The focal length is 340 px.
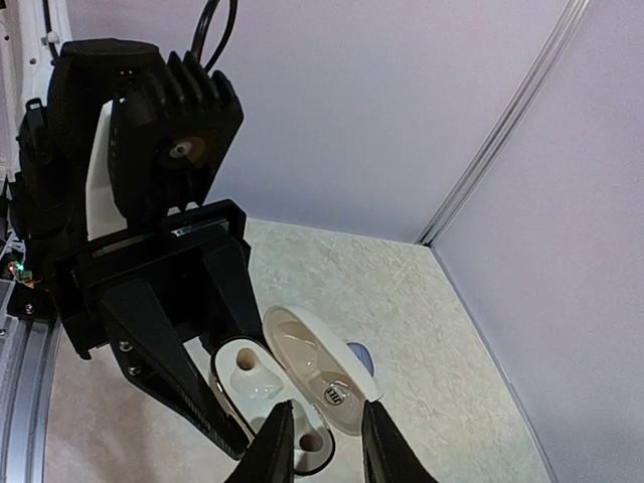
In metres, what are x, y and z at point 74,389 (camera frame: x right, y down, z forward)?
(-0.263, 0.159, 0.274)

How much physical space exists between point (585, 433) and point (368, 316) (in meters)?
0.452

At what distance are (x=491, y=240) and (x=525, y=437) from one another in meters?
0.408

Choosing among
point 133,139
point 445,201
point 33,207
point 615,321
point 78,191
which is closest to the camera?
point 133,139

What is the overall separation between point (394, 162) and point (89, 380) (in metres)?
0.642

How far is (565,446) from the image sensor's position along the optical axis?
42.9cm

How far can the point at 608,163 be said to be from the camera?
449 millimetres

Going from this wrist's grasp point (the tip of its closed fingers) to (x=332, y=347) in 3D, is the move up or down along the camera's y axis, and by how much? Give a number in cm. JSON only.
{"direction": "up", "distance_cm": 1.8}

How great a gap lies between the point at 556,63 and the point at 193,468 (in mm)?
903

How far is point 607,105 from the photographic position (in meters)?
0.444

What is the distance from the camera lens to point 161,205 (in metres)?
0.107

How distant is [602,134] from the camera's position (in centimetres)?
45.8

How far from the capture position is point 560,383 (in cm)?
47.5

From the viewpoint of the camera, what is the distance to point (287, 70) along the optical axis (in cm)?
50.0

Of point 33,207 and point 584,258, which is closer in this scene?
point 33,207

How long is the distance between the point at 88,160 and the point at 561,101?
75.6 centimetres

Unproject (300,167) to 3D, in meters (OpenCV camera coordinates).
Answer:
(-0.043, -0.136, 0.636)

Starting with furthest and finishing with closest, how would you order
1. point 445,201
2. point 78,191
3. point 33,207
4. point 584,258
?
1. point 445,201
2. point 584,258
3. point 33,207
4. point 78,191

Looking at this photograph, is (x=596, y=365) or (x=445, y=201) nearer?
(x=596, y=365)

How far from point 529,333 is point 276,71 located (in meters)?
0.650

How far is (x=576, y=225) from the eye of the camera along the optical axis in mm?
504

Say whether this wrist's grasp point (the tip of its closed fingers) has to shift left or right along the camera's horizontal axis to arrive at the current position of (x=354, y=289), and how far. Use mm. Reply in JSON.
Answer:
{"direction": "right", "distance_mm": 53}

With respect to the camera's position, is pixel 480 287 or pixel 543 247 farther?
pixel 480 287

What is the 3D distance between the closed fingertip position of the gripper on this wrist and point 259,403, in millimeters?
22

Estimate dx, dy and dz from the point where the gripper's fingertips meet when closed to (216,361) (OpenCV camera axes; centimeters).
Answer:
(-3.6, -1.3, 1.0)

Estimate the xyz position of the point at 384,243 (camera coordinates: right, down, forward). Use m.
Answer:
(0.133, 0.006, 0.736)

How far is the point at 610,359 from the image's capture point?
40.2 centimetres
